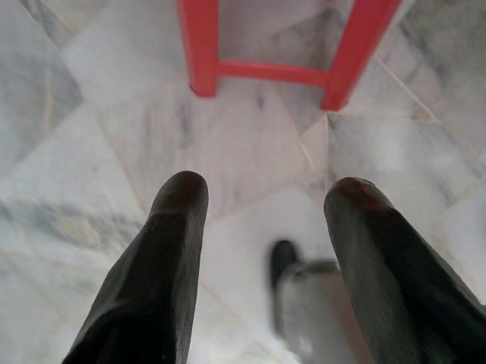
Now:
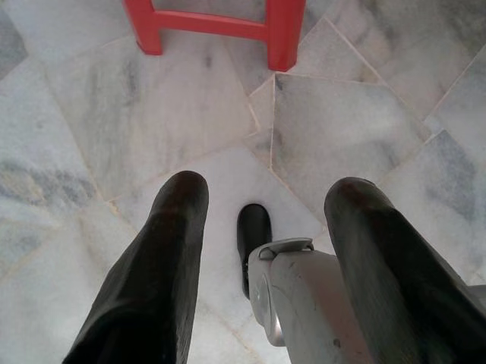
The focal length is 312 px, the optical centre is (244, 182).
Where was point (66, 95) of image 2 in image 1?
[121, 138]
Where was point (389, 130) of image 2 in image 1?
[443, 168]
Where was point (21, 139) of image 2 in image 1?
[77, 184]
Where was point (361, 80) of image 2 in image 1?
[413, 118]
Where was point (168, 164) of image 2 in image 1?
[223, 206]
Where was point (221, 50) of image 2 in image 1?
[273, 91]
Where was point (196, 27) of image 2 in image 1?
[258, 76]
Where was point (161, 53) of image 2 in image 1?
[214, 95]
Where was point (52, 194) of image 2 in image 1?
[109, 238]
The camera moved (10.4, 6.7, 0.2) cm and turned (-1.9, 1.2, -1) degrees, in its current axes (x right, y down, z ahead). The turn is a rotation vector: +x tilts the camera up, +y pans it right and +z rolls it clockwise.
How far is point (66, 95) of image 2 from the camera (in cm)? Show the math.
Same point in image 1: (121, 138)
Lens distortion: small
With the camera's turn undone = (121, 138) rotated by (1.9, -1.2, 1) degrees = (114, 125)
Shift in x = 114 − 66 = 48 px
Pixels from centre = 114 − 244 = -130 px
Depth = (focal length × move right − pixels from centre × move ahead) ÷ shift = (312 × 10.4 − (-130) × 0.2) ÷ 48 = (3244.8 − (-26)) ÷ 48 = 3270.8 ÷ 48 = 68.1 cm
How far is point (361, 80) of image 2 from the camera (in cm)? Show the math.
Same point in image 1: (413, 118)
Lens distortion: small
With the camera's turn undone = (413, 118) rotated by (1.9, -1.2, 1) degrees = (407, 111)
Shift in x = 407 − 361 = 46 px
Pixels from centre = 407 − 244 = 163 px
Depth = (focal length × move right − pixels from centre × move ahead) ÷ shift = (312 × 10.4 − 163 × 0.2) ÷ 46 = (3244.8 − 32.6) ÷ 46 = 3212.2 ÷ 46 = 69.8 cm
